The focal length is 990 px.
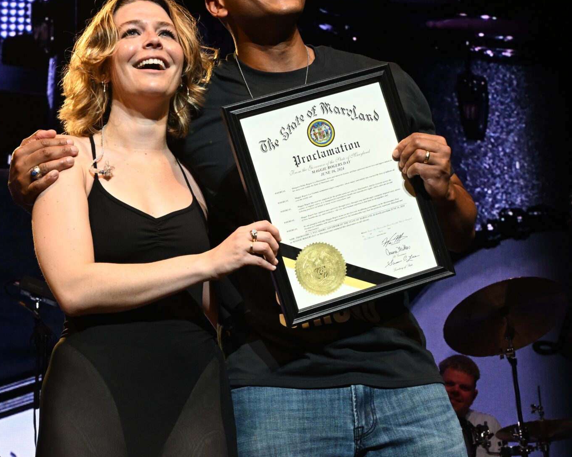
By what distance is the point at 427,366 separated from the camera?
1934mm

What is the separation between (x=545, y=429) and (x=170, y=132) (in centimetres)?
323

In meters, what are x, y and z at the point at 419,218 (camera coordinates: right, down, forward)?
(0.25, -0.02, 1.89)

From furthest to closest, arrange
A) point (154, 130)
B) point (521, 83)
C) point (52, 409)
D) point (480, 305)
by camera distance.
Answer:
point (521, 83)
point (480, 305)
point (154, 130)
point (52, 409)

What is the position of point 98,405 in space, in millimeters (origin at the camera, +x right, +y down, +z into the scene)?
(-328, 309, 1728)

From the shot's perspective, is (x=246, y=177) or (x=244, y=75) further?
(x=244, y=75)

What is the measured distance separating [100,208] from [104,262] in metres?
0.11

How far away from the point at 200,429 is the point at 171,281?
0.89 feet

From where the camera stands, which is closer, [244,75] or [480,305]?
[244,75]

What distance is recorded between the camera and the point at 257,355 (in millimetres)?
1894

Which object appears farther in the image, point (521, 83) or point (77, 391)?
point (521, 83)

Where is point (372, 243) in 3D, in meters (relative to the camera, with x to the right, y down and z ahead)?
(0.16, 0.03, 1.87)

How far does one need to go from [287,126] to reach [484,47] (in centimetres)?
415

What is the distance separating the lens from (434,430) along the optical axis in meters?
1.86

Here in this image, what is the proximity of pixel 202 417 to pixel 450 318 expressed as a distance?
3.07 m

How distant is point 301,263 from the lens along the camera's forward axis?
1818 mm

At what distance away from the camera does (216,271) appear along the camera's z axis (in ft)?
5.69

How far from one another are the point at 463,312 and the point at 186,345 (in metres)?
3.06

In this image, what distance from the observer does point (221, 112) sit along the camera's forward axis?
204 centimetres

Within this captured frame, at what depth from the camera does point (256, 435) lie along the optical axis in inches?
72.4

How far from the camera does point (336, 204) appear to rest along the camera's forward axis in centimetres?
187

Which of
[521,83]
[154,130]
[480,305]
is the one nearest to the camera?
[154,130]

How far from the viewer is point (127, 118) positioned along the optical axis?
205 cm
